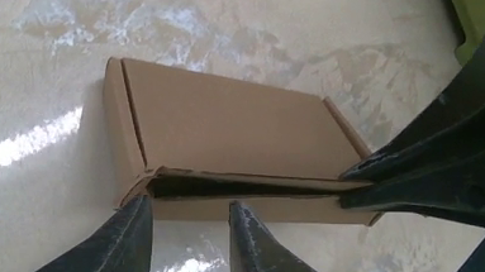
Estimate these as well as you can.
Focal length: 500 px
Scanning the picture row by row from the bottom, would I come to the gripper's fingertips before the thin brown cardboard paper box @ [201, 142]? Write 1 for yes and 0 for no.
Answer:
1
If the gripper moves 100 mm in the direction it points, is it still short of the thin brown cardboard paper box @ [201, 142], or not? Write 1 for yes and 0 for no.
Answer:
0
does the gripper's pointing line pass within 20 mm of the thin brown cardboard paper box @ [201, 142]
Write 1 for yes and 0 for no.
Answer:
0
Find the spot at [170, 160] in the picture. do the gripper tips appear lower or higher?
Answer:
lower
